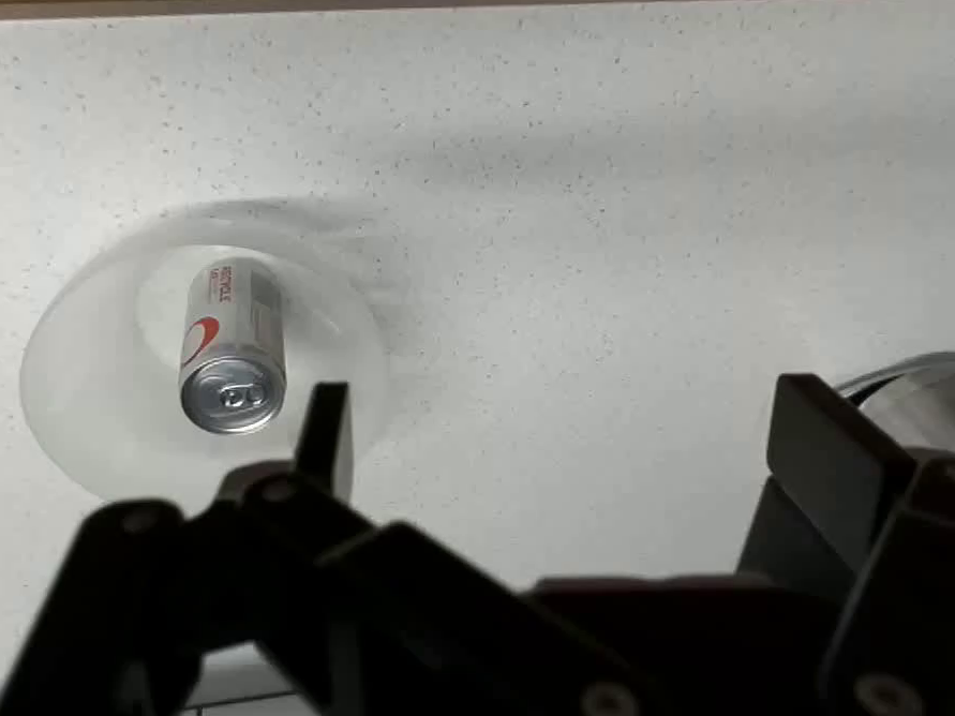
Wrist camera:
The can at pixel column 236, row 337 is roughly 0.053 m across.
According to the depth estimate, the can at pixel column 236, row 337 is 0.412 m from the camera.
